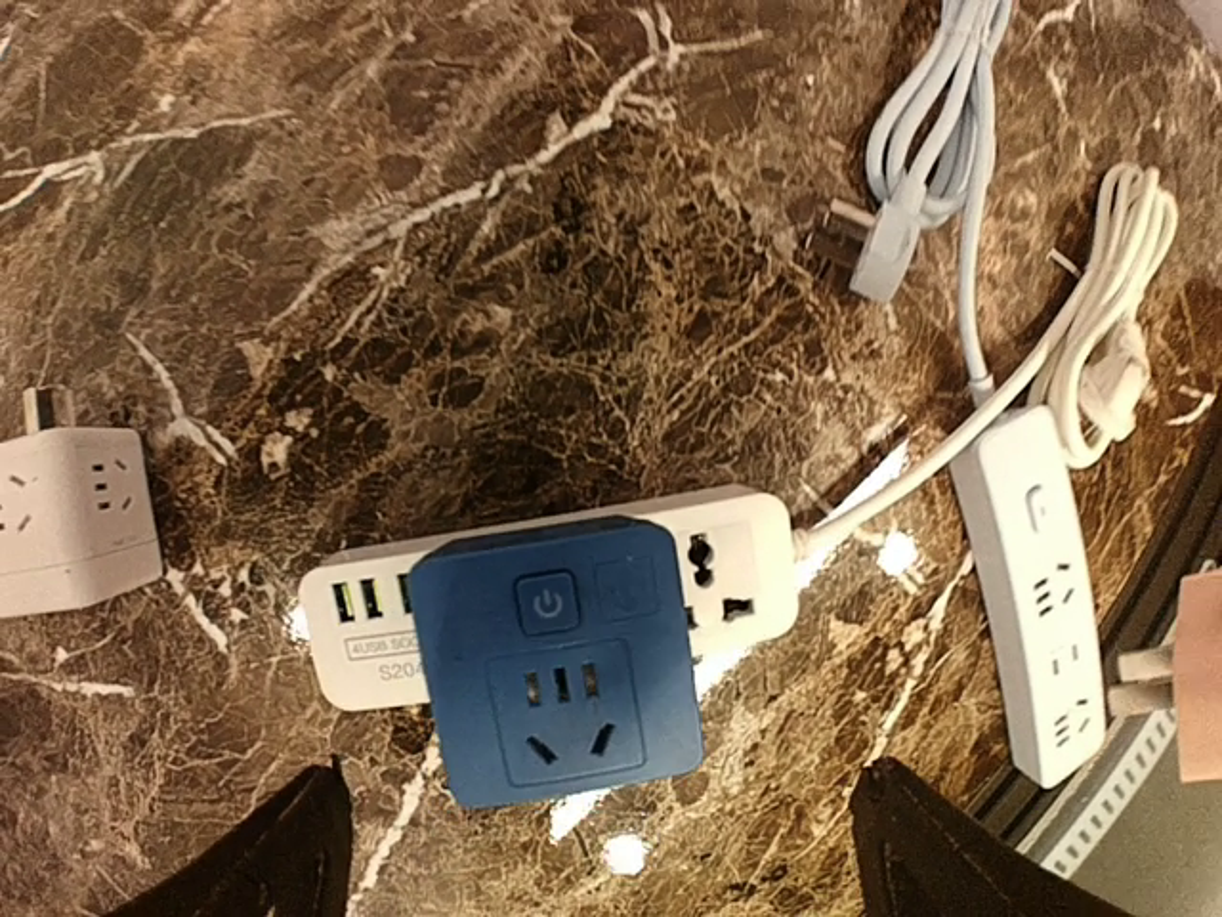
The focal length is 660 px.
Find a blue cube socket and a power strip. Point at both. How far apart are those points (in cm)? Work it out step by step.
Blue cube socket: at (548, 629), depth ≈ 13.4 cm
Power strip: at (1012, 476), depth ≈ 21.5 cm
Difference across the image ≈ 17.1 cm
Depth difference = 21.5 - 13.4 = 8.1 cm
Total distance = sqrt(difference across the image^2 + depth difference^2) = sqrt(17.1^2 + 8.1^2) = 18.9 cm
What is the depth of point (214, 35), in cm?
20.6
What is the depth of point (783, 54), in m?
0.23
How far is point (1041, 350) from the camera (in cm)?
22.9
